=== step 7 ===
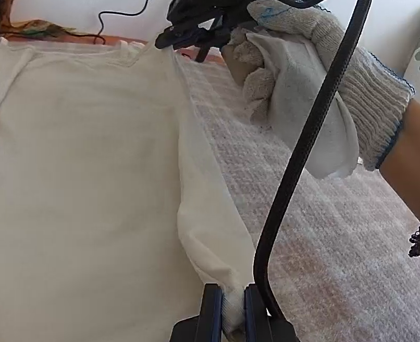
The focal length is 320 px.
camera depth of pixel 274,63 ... 194 millimeters
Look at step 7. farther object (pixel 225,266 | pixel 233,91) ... pixel 233,91
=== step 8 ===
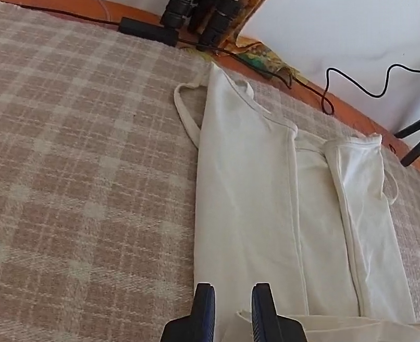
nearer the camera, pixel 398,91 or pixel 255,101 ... pixel 255,101
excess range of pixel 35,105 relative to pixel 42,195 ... 39 millimeters
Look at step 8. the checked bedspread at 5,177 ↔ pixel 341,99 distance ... 468 millimeters
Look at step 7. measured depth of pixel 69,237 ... 157 millimeters
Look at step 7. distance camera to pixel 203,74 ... 457 millimeters
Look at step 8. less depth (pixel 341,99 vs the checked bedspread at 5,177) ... the checked bedspread at 5,177
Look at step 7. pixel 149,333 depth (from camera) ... 130 millimeters
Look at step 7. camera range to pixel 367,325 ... 173 millimeters
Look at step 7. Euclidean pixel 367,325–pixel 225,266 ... 119 millimeters
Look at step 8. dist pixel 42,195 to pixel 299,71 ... 392 millimeters
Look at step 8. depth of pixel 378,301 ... 222 millimeters
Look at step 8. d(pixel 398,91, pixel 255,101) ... 309 millimeters
